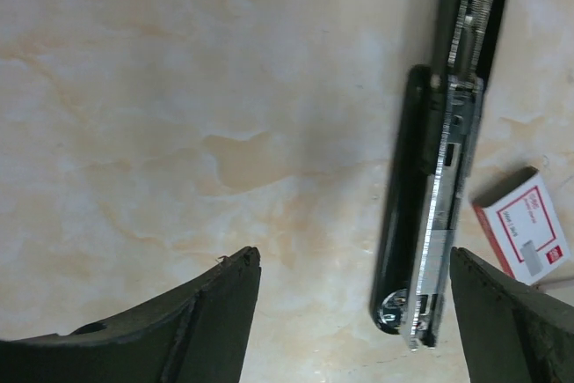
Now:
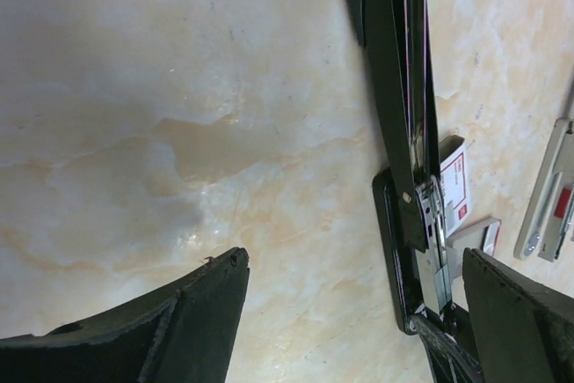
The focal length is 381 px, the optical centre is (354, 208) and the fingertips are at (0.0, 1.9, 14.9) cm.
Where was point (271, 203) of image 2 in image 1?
[306, 214]
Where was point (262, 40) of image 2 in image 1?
[292, 70]
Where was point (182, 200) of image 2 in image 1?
[224, 201]
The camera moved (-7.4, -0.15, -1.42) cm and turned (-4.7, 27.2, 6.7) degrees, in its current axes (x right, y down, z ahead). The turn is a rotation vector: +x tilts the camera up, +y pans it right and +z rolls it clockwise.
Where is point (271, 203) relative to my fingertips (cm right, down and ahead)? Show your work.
Match in image 1: (306, 214)
Lens distortion: small
Corrected for the turn = (306, 214) rotated by (4.7, -27.2, -6.7) degrees = (93, 199)
Shift in x = 93 - 271 = -178 px
Pixels from centre = 93 - 354 = -261 px
Depth = (focal length * move right - pixels from centre * move ahead) / shift = (381 * (-7.4) - (-261) * (-1.42)) / (-178) = (-2819.4 - 370.62) / (-178) = -3190.02 / (-178) = 17.9 cm
Right of the camera = (x - centre x) * depth / focal length = (271 - 354) * 17.9 / 381 = -3.9 cm
Down from the camera = (y - centre y) * depth / focal length = (203 - 208) * 17.9 / 381 = -0.2 cm
From the fingertips = (right, down, depth) - fingertips = (-3.9, -0.2, 17.9) - (0.0, 1.9, 14.9) = (-3.9, -2.1, 3.0) cm
Is that point where the fingertips would close? no
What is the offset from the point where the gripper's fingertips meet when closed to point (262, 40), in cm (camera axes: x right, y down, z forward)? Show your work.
Match in image 1: (292, 70)
Lens distortion: small
Corrected for the turn = (292, 70) rotated by (4.7, -27.2, -6.7) degrees = (40, 17)
Shift in x = 40 - 262 = -222 px
Pixels from centre = 40 - 354 = -314 px
Depth = (focal length * move right - pixels from centre * move ahead) / shift = (381 * (-7.4) - (-314) * (-1.42)) / (-222) = (-2819.4 - 445.88) / (-222) = -3265.28 / (-222) = 14.7 cm
Right of the camera = (x - centre x) * depth / focal length = (262 - 354) * 14.7 / 381 = -3.5 cm
Down from the camera = (y - centre y) * depth / focal length = (40 - 208) * 14.7 / 381 = -6.5 cm
From the fingertips = (right, down, depth) - fingertips = (-3.5, -6.5, 14.7) - (0.0, 1.9, 14.9) = (-3.5, -8.4, -0.2) cm
Is that point where the fingertips would close? no
